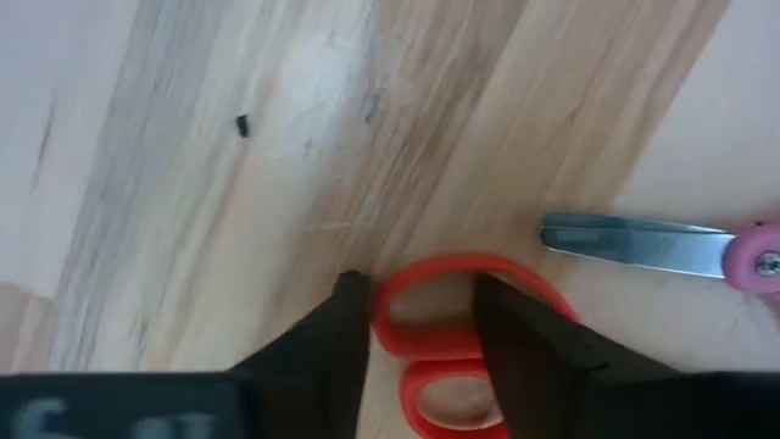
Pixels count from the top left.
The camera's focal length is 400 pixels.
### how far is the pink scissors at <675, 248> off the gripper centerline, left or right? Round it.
Looks like 0.06 metres to the right.

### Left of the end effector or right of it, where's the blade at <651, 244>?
Should be right.

